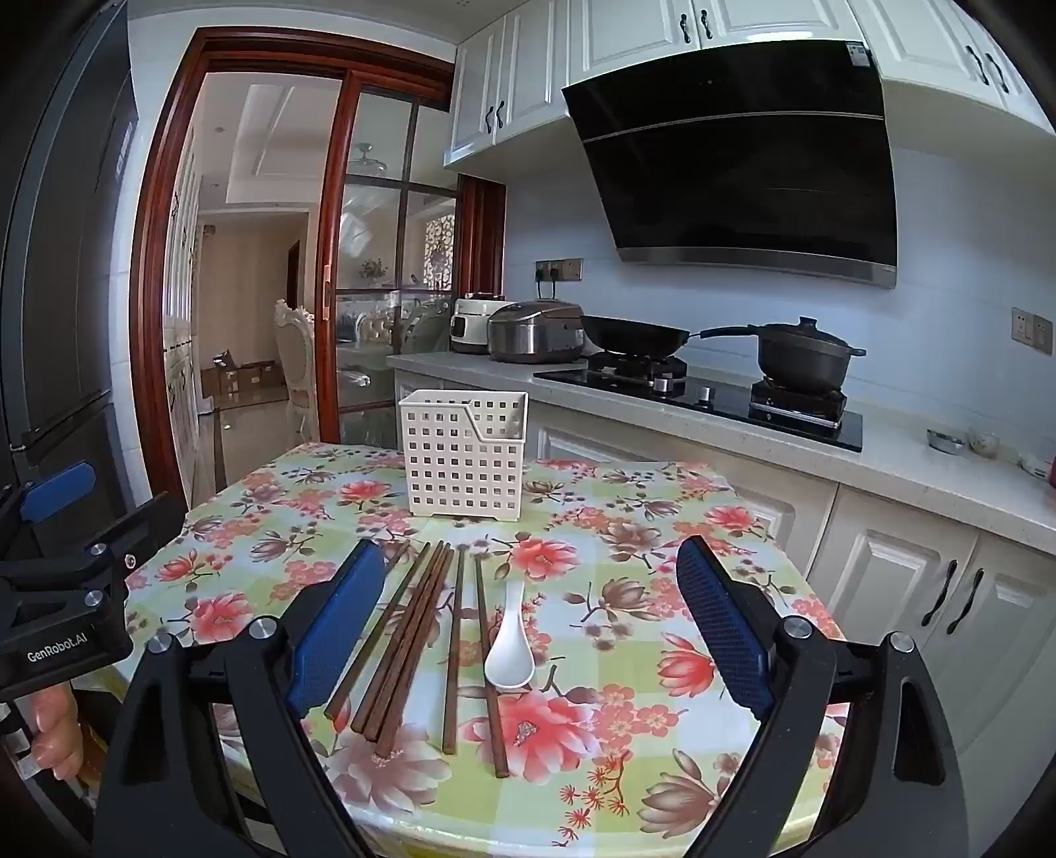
quick one: does the pot seen at (804, 358) move right or left to get to the white perforated holder seen at (463, 439)? Answer: Left
The rice cooker seen at (470, 317) doesn't move. Which way, right or left, does the pot seen at (804, 358) need to travel in the image to reach it? Answer: Left
Relative to the floral cloth seen at (628, 740), tell me if the white perforated holder seen at (463, 439) is right or left in the image. Answer: Left
The white perforated holder seen at (463, 439) is the target. Does the floral cloth seen at (628, 740) need to go farther from the camera or closer to it to reach it? Answer with one word. Answer: Farther
Does the rice cooker seen at (470, 317) have to move farther from or closer to the camera to get to the pot seen at (804, 358)? Answer: Closer
Given a maximum jaw aperture of 11cm, is the white perforated holder seen at (463, 439) too wide to be grasped between the jaws? Answer: Yes
Considering only the image's vertical axis, to reach the floral cloth seen at (628, 740), which way does the pot seen at (804, 358) need to move? Answer: Down
